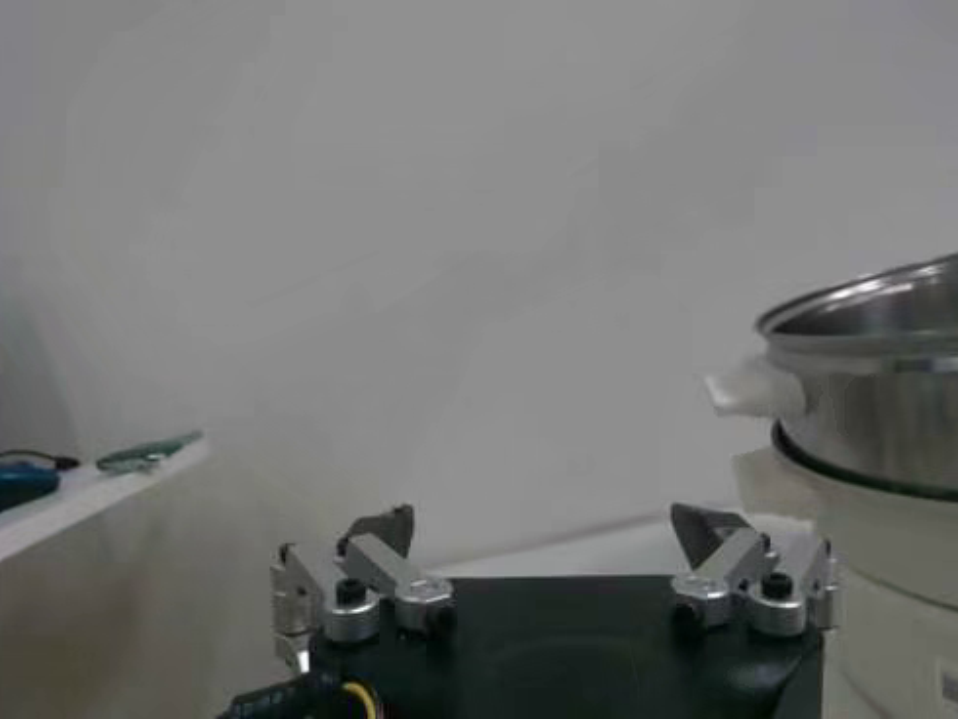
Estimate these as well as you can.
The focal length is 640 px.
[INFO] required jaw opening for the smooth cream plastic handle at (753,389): 0.05 m
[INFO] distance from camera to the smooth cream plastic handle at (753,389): 0.35 m
